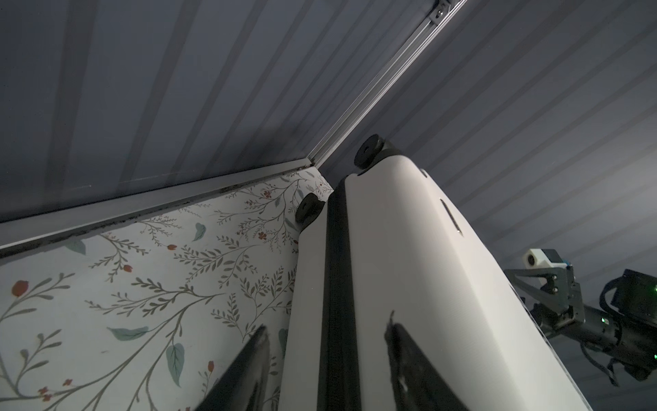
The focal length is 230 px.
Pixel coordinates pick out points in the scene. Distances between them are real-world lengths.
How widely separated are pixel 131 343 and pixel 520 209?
70.8 centimetres

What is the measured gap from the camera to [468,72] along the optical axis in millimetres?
511

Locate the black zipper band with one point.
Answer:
(335,284)

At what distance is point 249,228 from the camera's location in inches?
13.87

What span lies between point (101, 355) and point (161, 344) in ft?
0.128

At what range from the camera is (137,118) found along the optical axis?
0.212m

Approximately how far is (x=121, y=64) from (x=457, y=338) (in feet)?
0.978

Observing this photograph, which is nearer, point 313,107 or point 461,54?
point 313,107

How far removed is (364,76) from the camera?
51.3 centimetres

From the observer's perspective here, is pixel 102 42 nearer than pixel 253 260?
Yes

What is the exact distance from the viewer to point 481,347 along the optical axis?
0.479 feet

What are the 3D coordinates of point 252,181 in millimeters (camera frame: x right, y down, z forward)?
(-142, -42, 429)

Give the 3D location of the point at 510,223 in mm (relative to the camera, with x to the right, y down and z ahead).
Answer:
(433, 40, 550)

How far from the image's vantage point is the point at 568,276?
1.189 ft

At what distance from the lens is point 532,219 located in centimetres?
53.0

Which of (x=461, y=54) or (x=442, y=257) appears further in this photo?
(x=461, y=54)

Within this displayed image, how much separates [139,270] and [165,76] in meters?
0.173

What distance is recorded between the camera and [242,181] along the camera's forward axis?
0.410 metres
